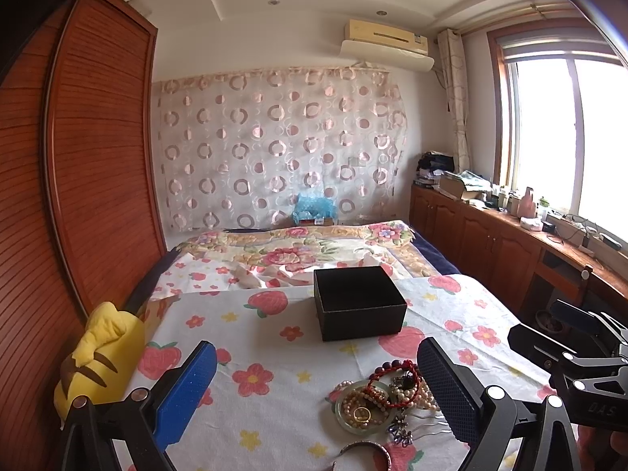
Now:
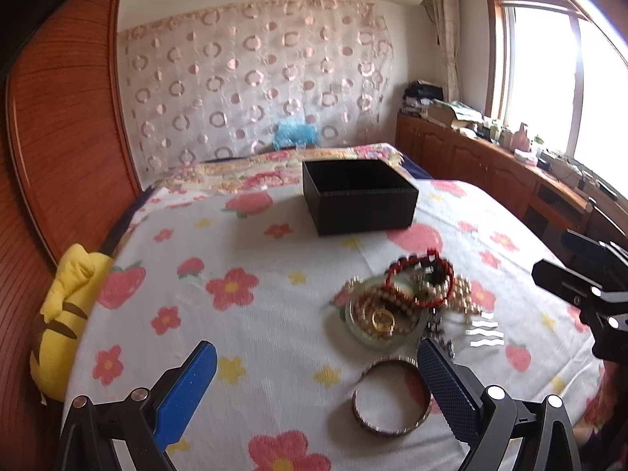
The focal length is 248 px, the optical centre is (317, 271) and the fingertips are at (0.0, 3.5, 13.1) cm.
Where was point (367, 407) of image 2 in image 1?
out of view
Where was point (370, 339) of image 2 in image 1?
[350, 427]
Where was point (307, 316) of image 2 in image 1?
[308, 407]
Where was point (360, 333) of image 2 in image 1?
[344, 423]
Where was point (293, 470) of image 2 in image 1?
out of view
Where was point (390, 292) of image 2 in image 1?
[370, 395]
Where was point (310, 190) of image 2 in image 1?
[318, 300]
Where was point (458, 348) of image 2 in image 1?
[419, 435]
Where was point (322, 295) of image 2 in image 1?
[321, 391]
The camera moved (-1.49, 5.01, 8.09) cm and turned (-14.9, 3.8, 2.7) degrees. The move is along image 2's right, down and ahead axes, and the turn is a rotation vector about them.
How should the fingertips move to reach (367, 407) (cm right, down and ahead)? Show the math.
Match in image 1: out of view, so can't triangulate
Depth ≈ 15.2 cm
Right of the camera ≈ 3.5 cm
Down from the camera ≈ 9.5 cm
From the fingertips = (right, down, depth) - fingertips = (3.5, 9.5, 15.2) - (0.0, 3.5, 13.1) = (3.5, 6.0, 2.1) cm
Is that point where the fingertips would close? no
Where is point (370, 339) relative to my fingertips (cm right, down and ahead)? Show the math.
Match in image 1: (350, 427)
Lens distortion: too large to triangulate
Depth ≈ 18.3 cm
Right of the camera ≈ 4.1 cm
Down from the camera ≈ 5.2 cm
From the fingertips = (right, down, depth) - fingertips = (4.1, 5.2, 18.3) - (0.0, 3.5, 13.1) = (4.1, 1.7, 5.2) cm
Is that point where the fingertips would close? no
